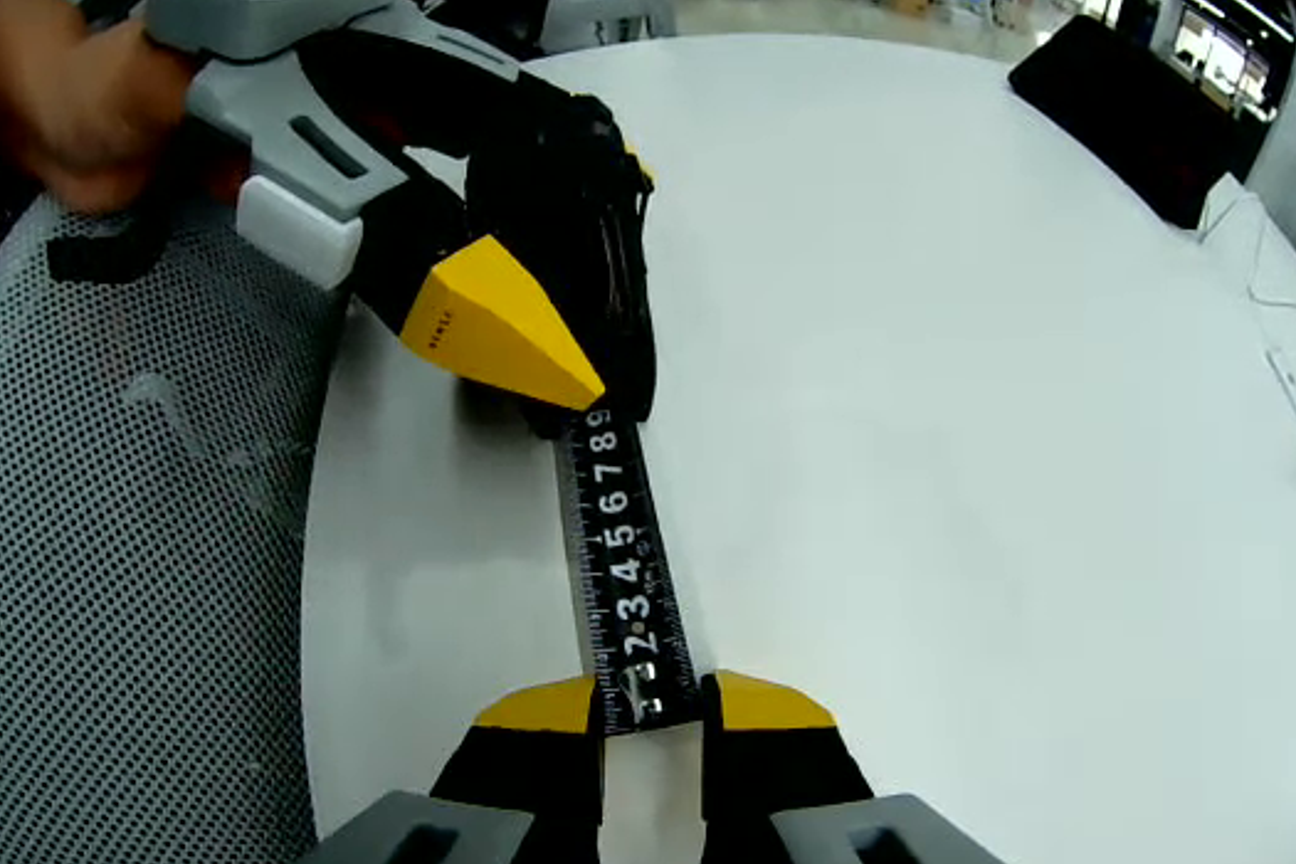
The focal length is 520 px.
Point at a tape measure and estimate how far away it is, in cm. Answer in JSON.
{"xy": [645, 677], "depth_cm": 10.6}
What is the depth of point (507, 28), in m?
0.770
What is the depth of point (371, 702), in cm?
12.3
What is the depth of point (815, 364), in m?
0.175
